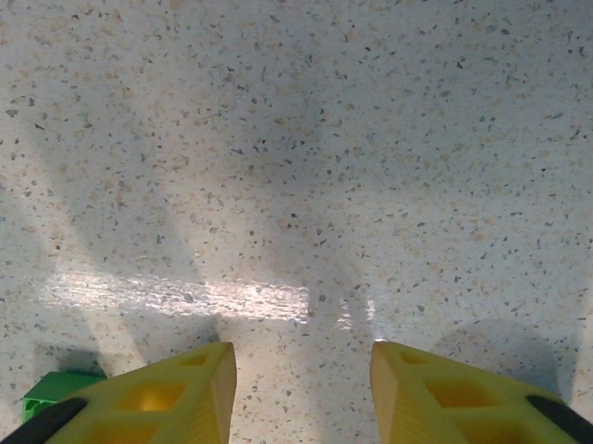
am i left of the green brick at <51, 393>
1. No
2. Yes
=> 1
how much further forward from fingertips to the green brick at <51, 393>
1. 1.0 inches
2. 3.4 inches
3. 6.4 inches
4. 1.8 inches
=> 4
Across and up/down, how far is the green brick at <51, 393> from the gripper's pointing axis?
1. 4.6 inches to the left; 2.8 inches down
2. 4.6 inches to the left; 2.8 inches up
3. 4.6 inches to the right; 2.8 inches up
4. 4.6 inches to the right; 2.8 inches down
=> 1
